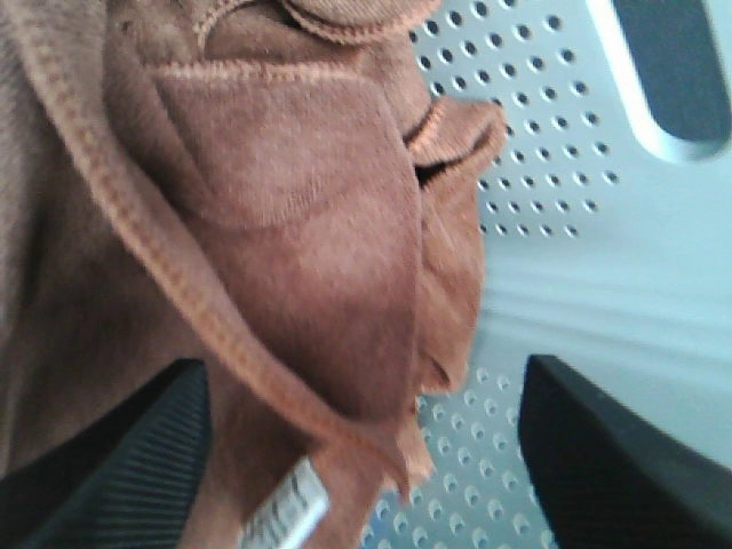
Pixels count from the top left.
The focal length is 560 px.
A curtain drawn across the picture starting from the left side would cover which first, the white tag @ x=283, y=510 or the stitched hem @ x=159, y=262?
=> The stitched hem
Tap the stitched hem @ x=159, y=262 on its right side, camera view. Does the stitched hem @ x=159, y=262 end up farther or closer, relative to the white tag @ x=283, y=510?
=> Farther
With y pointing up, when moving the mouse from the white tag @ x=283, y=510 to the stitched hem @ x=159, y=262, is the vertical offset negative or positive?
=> Positive
